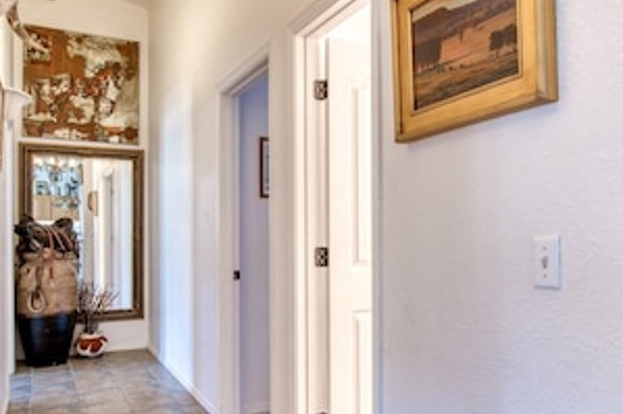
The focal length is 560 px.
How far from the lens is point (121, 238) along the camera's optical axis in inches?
208

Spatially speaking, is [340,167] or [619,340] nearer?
[619,340]

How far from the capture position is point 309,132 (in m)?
2.33

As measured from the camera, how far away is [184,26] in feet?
13.2

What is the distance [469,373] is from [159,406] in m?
2.72

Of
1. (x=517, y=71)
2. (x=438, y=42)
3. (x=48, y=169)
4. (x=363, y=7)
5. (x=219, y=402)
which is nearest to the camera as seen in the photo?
(x=517, y=71)

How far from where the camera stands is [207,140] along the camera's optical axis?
3.46 metres

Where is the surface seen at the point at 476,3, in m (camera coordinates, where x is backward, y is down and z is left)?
(-1.35, -0.47, -0.38)

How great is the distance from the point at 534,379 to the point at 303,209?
1318mm

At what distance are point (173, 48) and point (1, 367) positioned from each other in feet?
8.32

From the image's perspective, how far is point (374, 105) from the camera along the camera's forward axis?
1757 millimetres

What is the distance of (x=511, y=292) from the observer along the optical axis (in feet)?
4.06

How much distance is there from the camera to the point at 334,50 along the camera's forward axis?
2398 mm

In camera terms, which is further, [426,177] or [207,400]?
[207,400]

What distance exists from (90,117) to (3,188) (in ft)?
4.89

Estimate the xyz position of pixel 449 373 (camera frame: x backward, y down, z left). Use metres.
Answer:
(-1.41, 0.44, -0.36)

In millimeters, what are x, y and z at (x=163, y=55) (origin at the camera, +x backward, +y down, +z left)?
(-4709, -1217, 1213)

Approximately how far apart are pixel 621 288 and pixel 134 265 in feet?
15.7

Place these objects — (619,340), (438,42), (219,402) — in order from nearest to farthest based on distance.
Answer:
(619,340)
(438,42)
(219,402)

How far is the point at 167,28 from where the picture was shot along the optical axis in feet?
15.0

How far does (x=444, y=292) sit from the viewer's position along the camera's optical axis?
144 cm

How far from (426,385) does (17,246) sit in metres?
4.14

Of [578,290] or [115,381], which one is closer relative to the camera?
[578,290]
